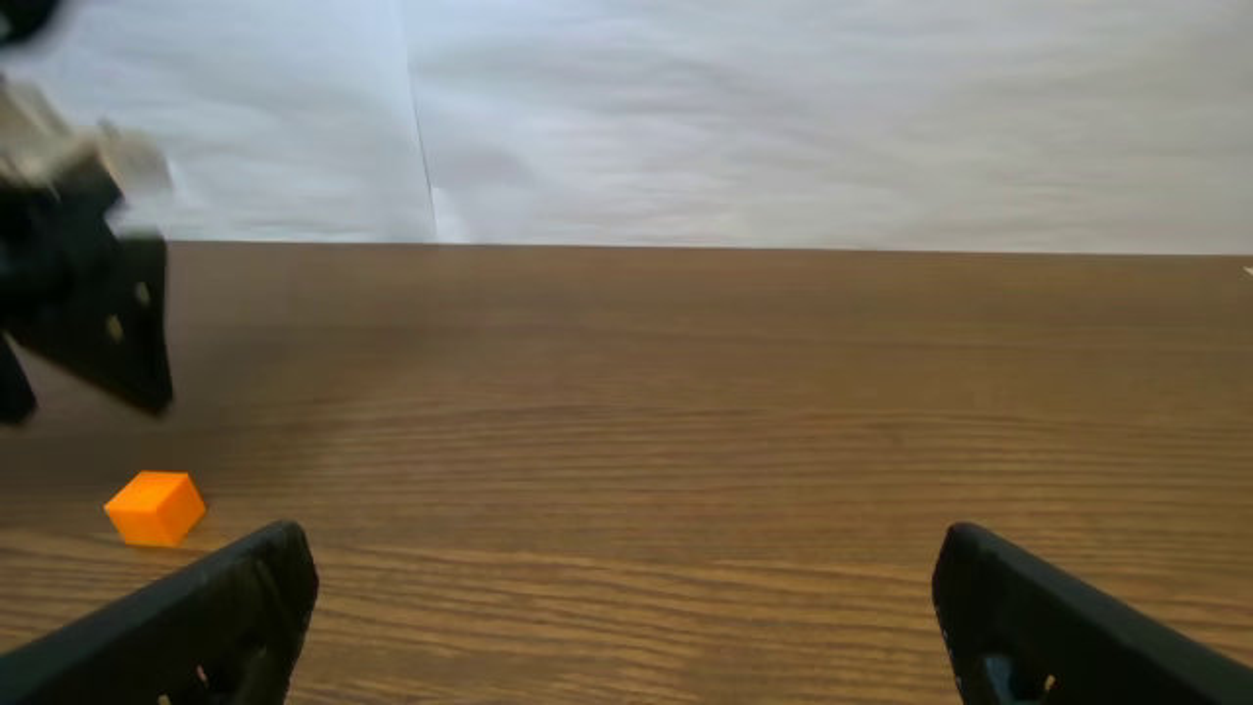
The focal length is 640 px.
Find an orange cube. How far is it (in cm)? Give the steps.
Position in the image: (153, 510)
Edges: (131, 481), (183, 536)
Apparent size = sqrt((183 - 131)**2 + (536 - 481)**2) = 76 px
Real size ~ 3.9 cm
Distance from the camera = focal length * real size / apparent size = 640 * 3.9 / 76 = 32.8 cm
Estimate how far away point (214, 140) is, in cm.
61.1
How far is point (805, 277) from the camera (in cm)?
57.9
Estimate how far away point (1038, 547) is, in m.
0.32
